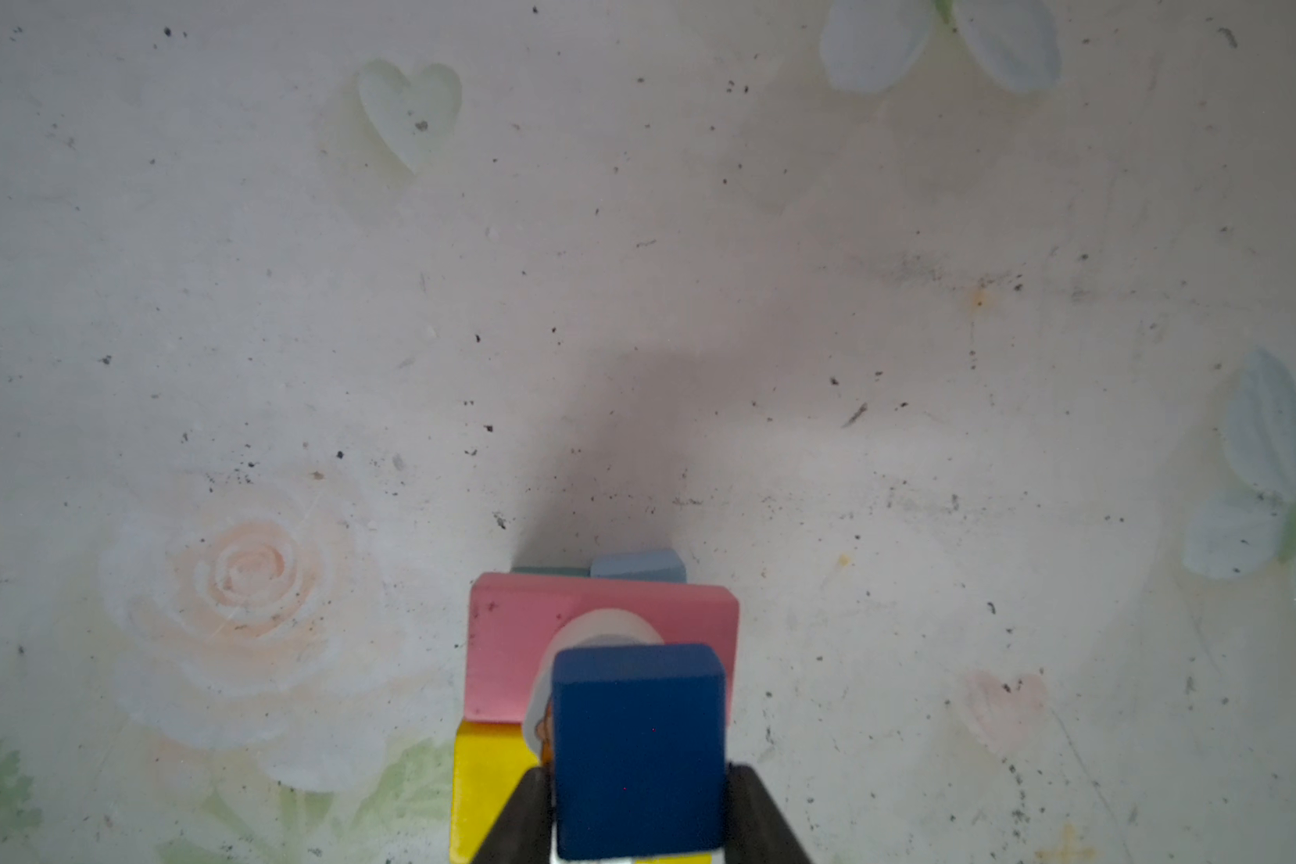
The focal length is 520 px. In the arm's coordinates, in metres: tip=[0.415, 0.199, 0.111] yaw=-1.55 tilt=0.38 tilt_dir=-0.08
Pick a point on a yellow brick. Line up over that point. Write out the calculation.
Yellow brick: at (493, 757)
Going straight down, the gripper lands at: (632, 796)
Offset right in the image ≈ -0.030 m
Offset up in the image ≈ -0.006 m, ignoring height (the point only appears above the landing spot because of the viewpoint)
Image right, in the arm's axes = (cos(yaw), sin(yaw)) = (cos(-1.55), sin(-1.55)) = (0.021, -1.000)
Image up, in the arm's axes = (-sin(yaw), cos(yaw)) = (1.000, 0.021)
Move = offset right * image right + offset up * image up = -0.030 * (0.021, -1.000) + (-0.006) * (1.000, 0.021) = (-0.007, 0.030) m
Target = tip + move = (0.415, 0.199) + (-0.007, 0.030) = (0.408, 0.229) m
Length of the move = sqrt((-0.007)^2 + 0.030^2) = 0.031 m
Already lined up (within 0.02 m)? 0.031 >= 0.02, so no
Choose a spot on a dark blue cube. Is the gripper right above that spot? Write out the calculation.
Dark blue cube: at (639, 698)
Going straight down, the gripper lands at: (632, 796)
Offset right in the image ≈ 0.000 m
Offset up in the image ≈ 0.019 m
Image right, in the arm's axes = (cos(yaw), sin(yaw)) = (cos(-1.55), sin(-1.55)) = (0.021, -1.000)
Image up, in the arm's axes = (-sin(yaw), cos(yaw)) = (1.000, 0.021)
Move = offset right * image right + offset up * image up = 0.000 * (0.021, -1.000) + 0.019 * (1.000, 0.021) = (0.019, 0.000) m
Target = tip + move = (0.415, 0.199) + (0.019, 0.000) = (0.434, 0.199) m
Length of the move = sqrt(0.019^2 + 0.000^2) = 0.019 m
Lined up (within 0.02 m)? 0.019 < 0.02, so yes
